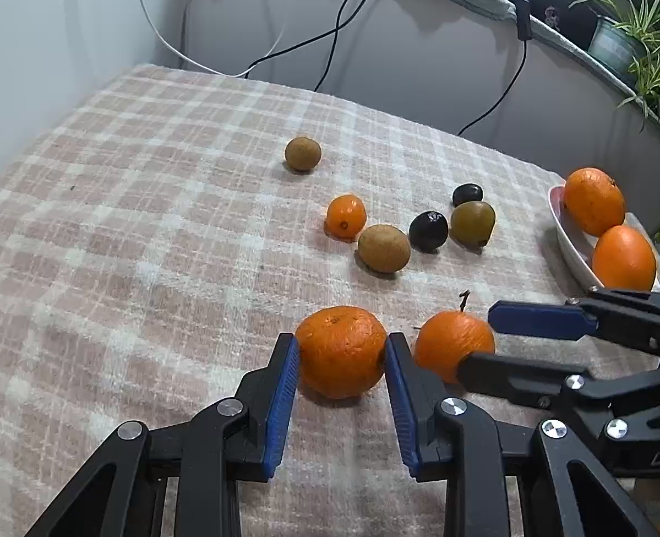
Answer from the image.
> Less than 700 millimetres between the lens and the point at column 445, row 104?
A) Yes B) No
A
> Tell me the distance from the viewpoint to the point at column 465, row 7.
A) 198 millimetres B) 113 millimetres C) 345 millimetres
C
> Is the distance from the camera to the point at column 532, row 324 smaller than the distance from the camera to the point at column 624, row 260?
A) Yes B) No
A
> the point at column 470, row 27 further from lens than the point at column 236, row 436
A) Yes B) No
A
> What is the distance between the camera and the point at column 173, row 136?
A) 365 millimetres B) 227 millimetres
B
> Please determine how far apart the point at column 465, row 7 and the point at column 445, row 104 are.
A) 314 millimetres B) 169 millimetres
B
